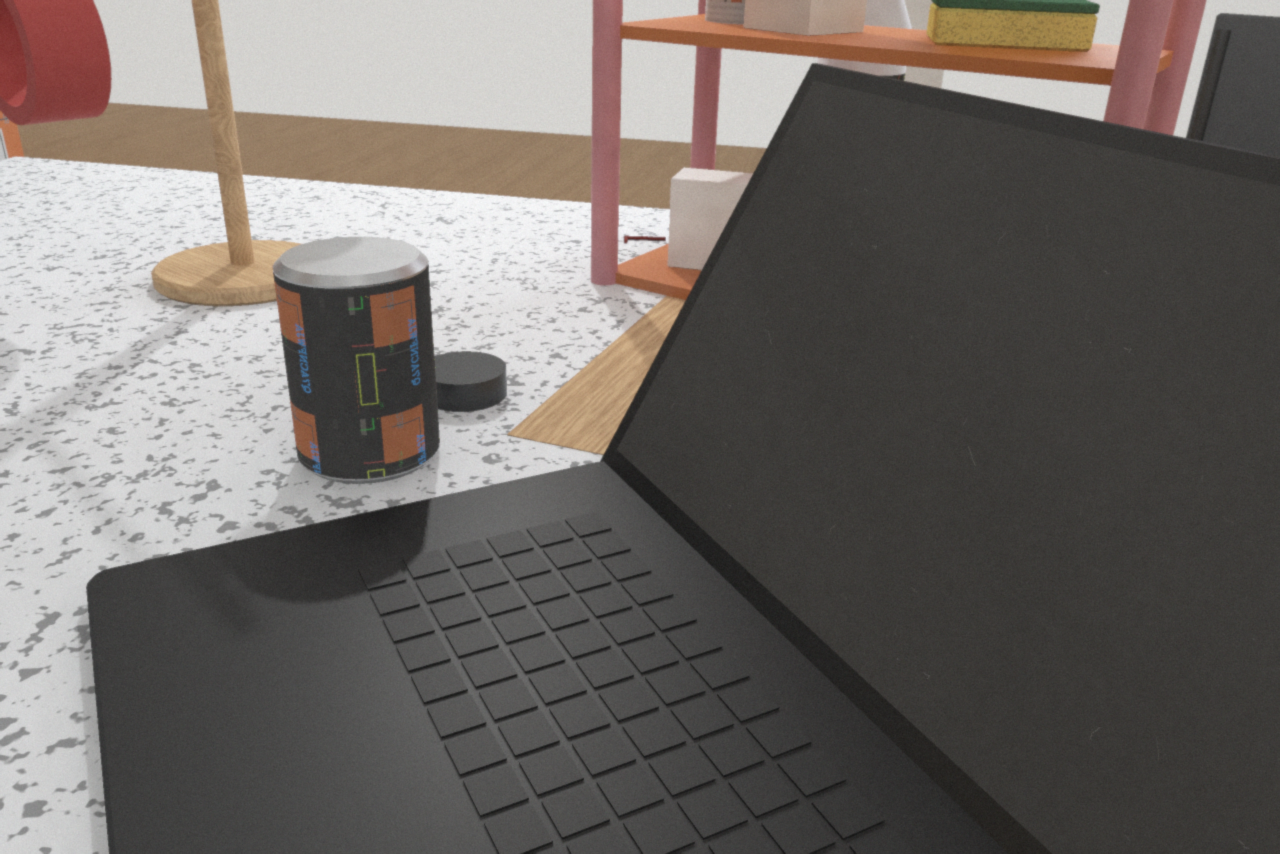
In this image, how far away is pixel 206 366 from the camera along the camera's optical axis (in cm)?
65.7

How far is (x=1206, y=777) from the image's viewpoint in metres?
0.28

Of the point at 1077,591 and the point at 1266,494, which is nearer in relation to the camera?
the point at 1266,494

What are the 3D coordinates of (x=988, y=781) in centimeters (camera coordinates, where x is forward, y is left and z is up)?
(32.3, -10.8, -11.0)

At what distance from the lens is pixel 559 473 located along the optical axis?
0.52m

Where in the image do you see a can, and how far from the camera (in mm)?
[359, 357], 493 mm

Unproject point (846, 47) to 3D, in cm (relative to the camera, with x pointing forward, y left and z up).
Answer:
(65.9, -13.1, 24.1)

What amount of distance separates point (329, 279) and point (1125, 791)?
37.7 cm

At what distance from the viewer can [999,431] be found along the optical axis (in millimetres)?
357

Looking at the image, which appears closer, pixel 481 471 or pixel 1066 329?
pixel 1066 329

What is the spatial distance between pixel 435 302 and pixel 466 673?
1.468 feet

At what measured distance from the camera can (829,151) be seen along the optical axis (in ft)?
1.53

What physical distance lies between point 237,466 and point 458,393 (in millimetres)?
127

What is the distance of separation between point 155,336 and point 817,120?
0.47 m

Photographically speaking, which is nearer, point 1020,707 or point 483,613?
point 1020,707

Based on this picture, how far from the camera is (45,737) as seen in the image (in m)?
0.36

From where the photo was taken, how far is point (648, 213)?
40.64 inches

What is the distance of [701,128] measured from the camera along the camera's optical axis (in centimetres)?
89.3
